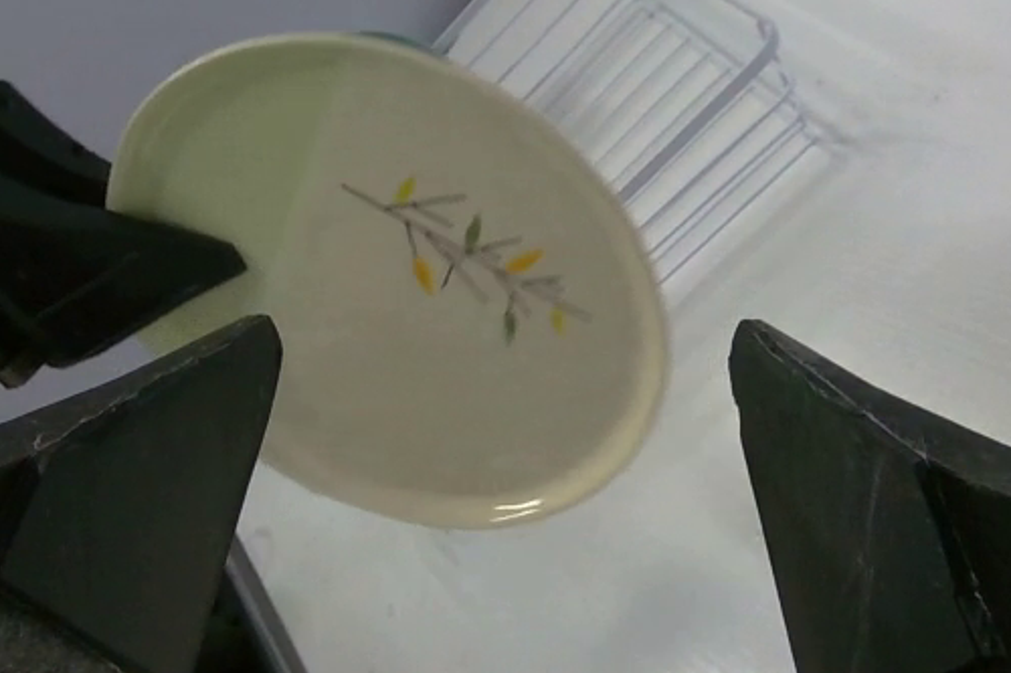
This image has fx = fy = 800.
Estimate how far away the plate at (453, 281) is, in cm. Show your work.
True size ≈ 19.6 cm
Edges: (181, 70), (602, 484)
Size in pixels = √((602 - 181)² + (484 - 70)²) = 590 px
Depth = focal length × true size / size in pixels = 800 × 19.6 / 590 = 26.6 cm
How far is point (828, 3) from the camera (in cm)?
55.4
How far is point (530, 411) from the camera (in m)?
0.283
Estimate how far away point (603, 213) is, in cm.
24.2
